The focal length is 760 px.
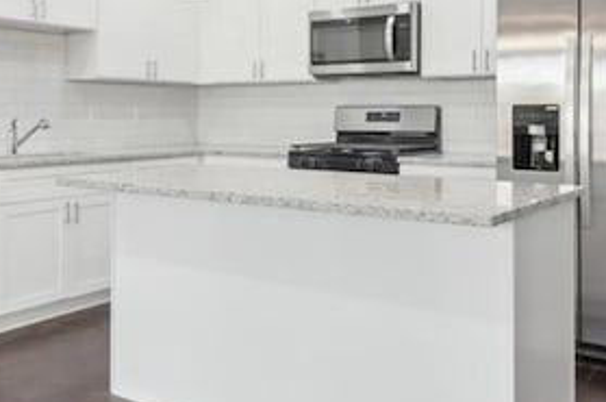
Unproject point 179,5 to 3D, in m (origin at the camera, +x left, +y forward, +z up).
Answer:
(0.89, 5.33, 1.41)

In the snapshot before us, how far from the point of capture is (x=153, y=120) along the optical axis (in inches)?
222

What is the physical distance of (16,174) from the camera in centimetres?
401

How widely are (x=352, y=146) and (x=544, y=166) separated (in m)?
1.37

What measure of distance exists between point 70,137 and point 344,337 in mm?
3164

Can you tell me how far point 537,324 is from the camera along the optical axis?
2377 millimetres

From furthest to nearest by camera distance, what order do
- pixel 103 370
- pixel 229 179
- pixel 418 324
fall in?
pixel 103 370 → pixel 229 179 → pixel 418 324

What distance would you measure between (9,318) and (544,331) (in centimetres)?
290

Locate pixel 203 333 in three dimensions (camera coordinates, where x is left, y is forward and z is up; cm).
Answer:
(37, 286, -48)

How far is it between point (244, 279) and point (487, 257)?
35.7 inches

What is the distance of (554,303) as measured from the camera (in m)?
2.55

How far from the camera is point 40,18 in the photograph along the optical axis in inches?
172

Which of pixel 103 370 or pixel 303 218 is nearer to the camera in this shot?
pixel 303 218

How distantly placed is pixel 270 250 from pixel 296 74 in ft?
8.85

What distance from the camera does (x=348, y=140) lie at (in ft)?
16.9

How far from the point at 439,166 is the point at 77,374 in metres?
2.17

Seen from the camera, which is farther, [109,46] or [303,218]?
[109,46]

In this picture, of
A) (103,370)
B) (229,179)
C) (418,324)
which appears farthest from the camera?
(103,370)

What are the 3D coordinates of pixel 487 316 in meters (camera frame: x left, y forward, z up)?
(-0.52, 2.20, -0.32)

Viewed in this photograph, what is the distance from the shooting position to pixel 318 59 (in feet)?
16.2

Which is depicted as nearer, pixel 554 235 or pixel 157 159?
pixel 554 235

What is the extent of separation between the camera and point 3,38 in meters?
4.52

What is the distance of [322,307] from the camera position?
99.5 inches
